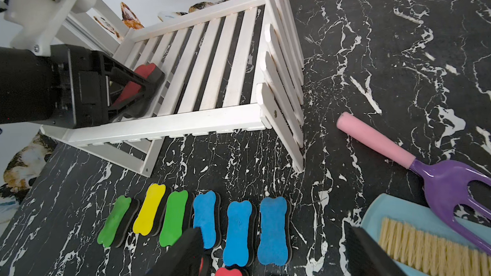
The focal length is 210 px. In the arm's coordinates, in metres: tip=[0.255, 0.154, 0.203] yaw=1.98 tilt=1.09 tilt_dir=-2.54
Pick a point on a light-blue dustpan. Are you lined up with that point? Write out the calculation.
Light-blue dustpan: at (375, 214)
Where the gripper would land if lowered straight down: (335, 259)
Offset right in the image ~ 0.052 m
Offset up in the image ~ 0.042 m
Image right, in the arm's axes = (cos(yaw), sin(yaw)) = (cos(1.98), sin(1.98)) = (-0.398, 0.917)
Image up, in the arm's axes = (-sin(yaw), cos(yaw)) = (-0.917, -0.398)
Move = offset right * image right + offset up * image up = 0.052 * (-0.398, 0.917) + 0.042 * (-0.917, -0.398) = (-0.059, 0.031) m
New position = tip + move = (0.255, 0.154) + (-0.059, 0.031) = (0.196, 0.185) m
Distance to move = sqrt((-0.059)**2 + 0.031**2) = 0.067 m
Lined up (within 0.02 m)? 0.067 >= 0.02, so no
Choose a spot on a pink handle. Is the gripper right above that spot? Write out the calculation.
Pink handle: at (377, 140)
Where the gripper would land if lowered straight down: (335, 259)
Offset right in the image ~ 0.073 m
Offset up in the image ~ 0.120 m
Image right, in the arm's axes = (cos(yaw), sin(yaw)) = (cos(1.98), sin(1.98)) = (-0.398, 0.917)
Image up, in the arm's axes = (-sin(yaw), cos(yaw)) = (-0.917, -0.398)
Move = offset right * image right + offset up * image up = 0.073 * (-0.398, 0.917) + 0.120 * (-0.917, -0.398) = (-0.139, 0.019) m
New position = tip + move = (0.255, 0.154) + (-0.139, 0.019) = (0.116, 0.173) m
Distance to move = sqrt((-0.139)**2 + 0.019**2) = 0.140 m
Lined up (within 0.02 m)? 0.140 >= 0.02, so no
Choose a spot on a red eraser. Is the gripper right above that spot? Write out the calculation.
Red eraser: at (148, 69)
Where the gripper would land if lowered straight down: (335, 259)
Offset right in the image ~ -0.210 m
Offset up in the image ~ 0.204 m
Image right, in the arm's axes = (cos(yaw), sin(yaw)) = (cos(1.98), sin(1.98)) = (-0.398, 0.917)
Image up, in the arm's axes = (-sin(yaw), cos(yaw)) = (-0.917, -0.398)
Move = offset right * image right + offset up * image up = -0.210 * (-0.398, 0.917) + 0.204 * (-0.917, -0.398) = (-0.103, -0.274) m
New position = tip + move = (0.255, 0.154) + (-0.103, -0.274) = (0.152, -0.120) m
Distance to move = sqrt((-0.103)**2 + (-0.274)**2) = 0.293 m
Lined up (within 0.02 m)? 0.293 >= 0.02, so no
